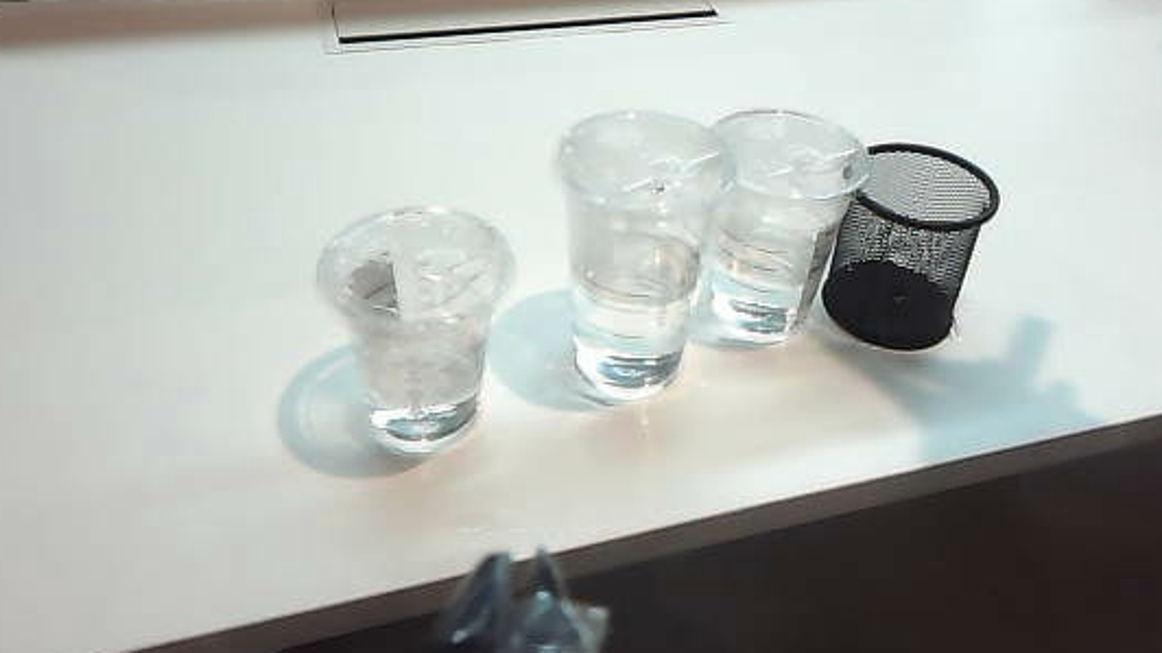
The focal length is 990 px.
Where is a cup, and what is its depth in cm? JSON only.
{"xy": [413, 276], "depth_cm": 51.2}
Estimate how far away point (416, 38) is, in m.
0.936
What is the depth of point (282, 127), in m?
0.790
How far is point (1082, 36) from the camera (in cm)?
102.7
